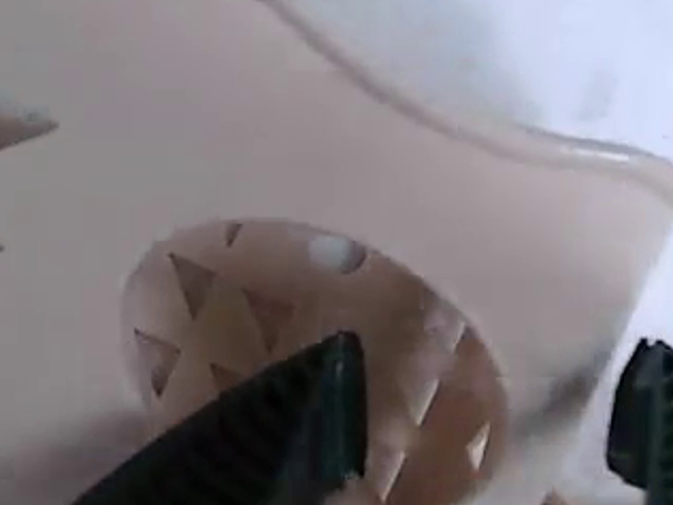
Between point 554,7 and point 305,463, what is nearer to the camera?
point 305,463

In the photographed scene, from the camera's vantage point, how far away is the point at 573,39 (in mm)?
193

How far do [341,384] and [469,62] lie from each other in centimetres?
9.0

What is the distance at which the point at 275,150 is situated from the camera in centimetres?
13.6

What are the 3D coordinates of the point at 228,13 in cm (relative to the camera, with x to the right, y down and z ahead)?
(-1.5, -3.3, 13.2)

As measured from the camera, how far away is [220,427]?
0.112 meters

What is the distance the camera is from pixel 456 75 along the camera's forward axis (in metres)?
0.192

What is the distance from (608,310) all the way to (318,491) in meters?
0.054

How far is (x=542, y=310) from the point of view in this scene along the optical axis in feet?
0.470

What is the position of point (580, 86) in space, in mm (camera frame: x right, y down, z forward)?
(50, -34, 194)

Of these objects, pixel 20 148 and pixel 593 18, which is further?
pixel 593 18

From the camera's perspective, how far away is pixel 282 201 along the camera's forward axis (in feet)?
0.451

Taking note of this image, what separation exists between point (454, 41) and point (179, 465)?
115mm

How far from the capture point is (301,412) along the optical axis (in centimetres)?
11.5

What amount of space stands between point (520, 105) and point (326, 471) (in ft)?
0.325

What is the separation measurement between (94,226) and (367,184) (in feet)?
0.125

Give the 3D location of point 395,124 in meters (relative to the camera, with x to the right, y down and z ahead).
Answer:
(0.008, -0.018, 0.138)

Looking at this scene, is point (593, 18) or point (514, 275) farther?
point (593, 18)

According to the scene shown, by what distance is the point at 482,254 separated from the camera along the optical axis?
0.142m

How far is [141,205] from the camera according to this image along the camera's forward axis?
13.4 cm
